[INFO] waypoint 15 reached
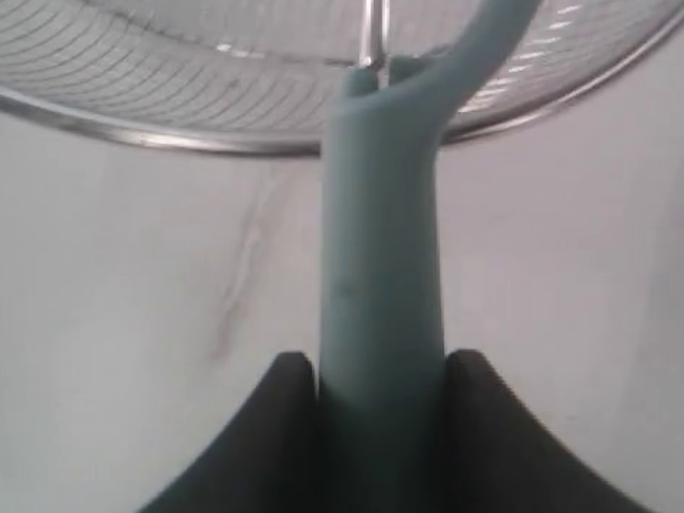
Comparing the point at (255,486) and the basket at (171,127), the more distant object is the basket at (171,127).
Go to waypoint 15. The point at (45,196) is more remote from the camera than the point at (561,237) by 4.1 centimeters.
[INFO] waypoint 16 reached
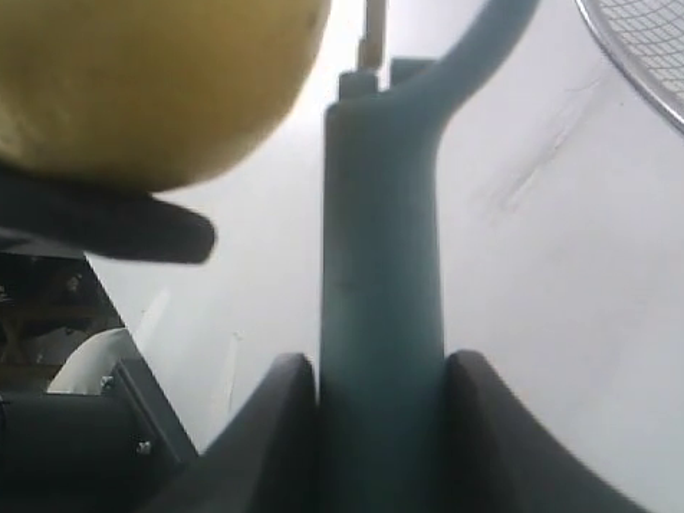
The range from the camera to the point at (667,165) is 26.7 centimeters.
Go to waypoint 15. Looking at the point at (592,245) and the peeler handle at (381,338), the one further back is the point at (592,245).
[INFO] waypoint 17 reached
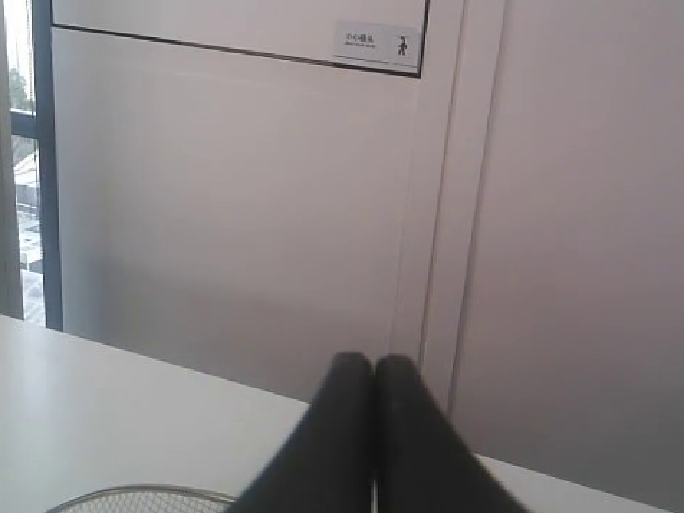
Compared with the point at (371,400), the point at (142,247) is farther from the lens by 131.5 centimeters.
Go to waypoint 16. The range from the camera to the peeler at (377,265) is 10.4 centimeters.
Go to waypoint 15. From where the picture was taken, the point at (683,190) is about 20.3 centimeters away.
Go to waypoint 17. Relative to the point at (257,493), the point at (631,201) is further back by 95.2 centimeters.
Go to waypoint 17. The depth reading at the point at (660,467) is 114.7 centimeters.
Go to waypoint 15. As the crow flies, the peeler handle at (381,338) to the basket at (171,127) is 10.2 centimeters.
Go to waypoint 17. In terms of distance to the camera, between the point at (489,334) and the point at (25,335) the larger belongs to the point at (489,334).
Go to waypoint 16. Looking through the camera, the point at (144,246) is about 10.2 centimeters away.
